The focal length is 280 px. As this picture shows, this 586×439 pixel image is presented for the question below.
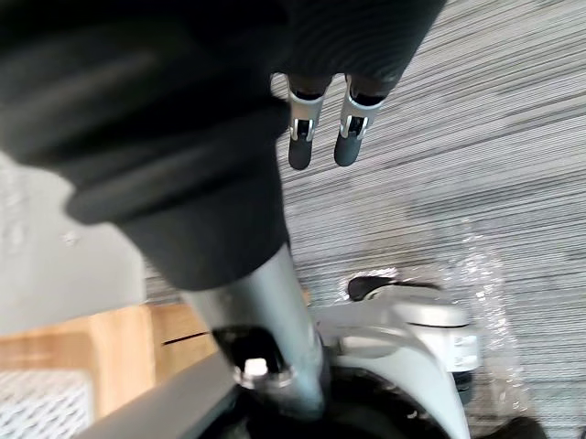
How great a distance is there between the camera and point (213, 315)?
0.09 meters

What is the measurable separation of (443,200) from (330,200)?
0.845 ft

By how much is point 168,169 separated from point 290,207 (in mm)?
709

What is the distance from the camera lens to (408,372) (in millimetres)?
179

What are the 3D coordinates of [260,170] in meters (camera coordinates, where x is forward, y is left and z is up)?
(0.080, 0.007, 0.017)

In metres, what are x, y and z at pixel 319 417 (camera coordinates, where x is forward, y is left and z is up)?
(0.144, -0.017, -0.098)

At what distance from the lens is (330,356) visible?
6.56 inches

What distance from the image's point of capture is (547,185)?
1.776 ft

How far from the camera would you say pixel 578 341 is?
1.655 ft

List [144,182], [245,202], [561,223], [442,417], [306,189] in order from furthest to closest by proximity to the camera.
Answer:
[306,189] > [561,223] > [442,417] > [245,202] > [144,182]

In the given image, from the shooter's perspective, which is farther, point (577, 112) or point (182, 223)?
point (577, 112)

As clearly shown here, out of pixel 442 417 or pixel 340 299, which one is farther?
pixel 340 299

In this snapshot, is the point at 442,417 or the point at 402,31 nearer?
the point at 402,31

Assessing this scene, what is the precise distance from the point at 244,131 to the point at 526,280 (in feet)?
2.28

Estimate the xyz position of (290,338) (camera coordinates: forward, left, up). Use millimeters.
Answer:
(96, -2, -38)

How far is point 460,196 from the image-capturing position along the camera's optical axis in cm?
60.4

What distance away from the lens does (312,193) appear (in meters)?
0.74

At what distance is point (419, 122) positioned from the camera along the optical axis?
2.138 feet

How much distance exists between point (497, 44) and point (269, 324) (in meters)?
0.82

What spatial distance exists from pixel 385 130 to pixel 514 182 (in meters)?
0.29

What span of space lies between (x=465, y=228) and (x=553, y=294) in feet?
0.64

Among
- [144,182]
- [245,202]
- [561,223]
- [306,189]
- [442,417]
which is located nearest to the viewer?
[144,182]

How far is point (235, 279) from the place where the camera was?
9.3 centimetres
